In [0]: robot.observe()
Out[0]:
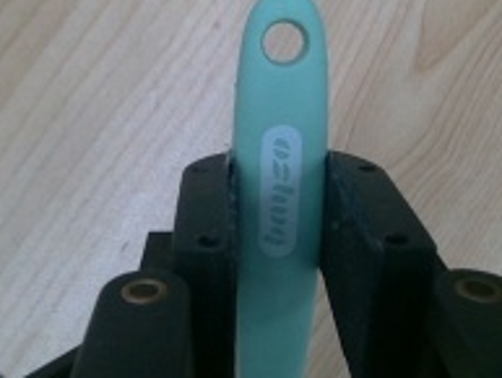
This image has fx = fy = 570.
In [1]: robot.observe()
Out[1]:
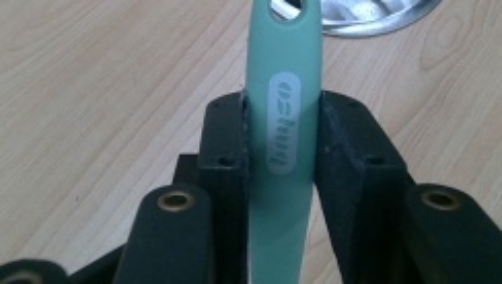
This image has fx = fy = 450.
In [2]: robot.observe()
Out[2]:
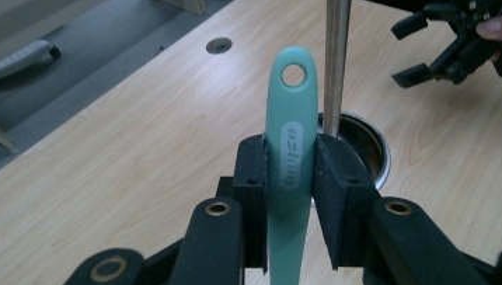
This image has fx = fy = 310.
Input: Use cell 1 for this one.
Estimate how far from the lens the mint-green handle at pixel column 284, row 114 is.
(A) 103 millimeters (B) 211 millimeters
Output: A
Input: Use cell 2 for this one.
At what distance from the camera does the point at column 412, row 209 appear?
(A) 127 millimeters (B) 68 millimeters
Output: B
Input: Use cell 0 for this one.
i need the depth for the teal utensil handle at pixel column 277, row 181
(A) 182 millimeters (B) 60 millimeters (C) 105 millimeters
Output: C
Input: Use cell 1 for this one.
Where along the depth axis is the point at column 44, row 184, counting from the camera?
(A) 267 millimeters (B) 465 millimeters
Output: A
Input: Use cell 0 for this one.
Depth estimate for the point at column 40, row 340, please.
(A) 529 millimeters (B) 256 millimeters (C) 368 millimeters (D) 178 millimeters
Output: D
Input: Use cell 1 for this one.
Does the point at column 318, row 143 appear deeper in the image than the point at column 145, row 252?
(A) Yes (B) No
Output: A
